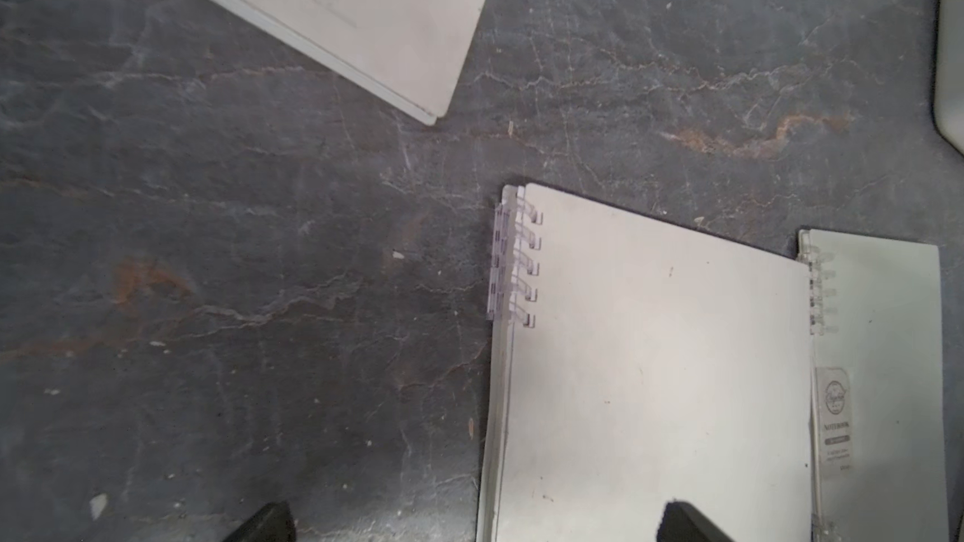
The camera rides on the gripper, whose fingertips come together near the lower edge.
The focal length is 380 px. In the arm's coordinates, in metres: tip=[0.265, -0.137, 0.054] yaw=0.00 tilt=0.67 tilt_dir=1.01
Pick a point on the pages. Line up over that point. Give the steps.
Pages: pixel (489, 443)
Where the gripper would land: (423, 476)
Offset right in the picture ≈ 0.026 m
Offset up in the picture ≈ 0.009 m
Picture right, in the arm's axes = (cos(yaw), sin(yaw)) = (cos(0.00), sin(0.00)) = (1.000, 0.000)
Picture up, in the arm's axes = (-sin(yaw), cos(yaw)) = (0.000, 1.000)
Move = offset right × picture right + offset up × picture up = 0.026 × (1.000, 0.000) + 0.009 × (0.000, 1.000) = (0.026, 0.009) m
Goal = tip + move = (0.265, -0.137) + (0.026, 0.009) = (0.291, -0.128) m
Length of the move = √(0.026² + 0.009²) = 0.028 m
Already lined up (within 0.02 m)? 0.028 ≥ 0.02, so no
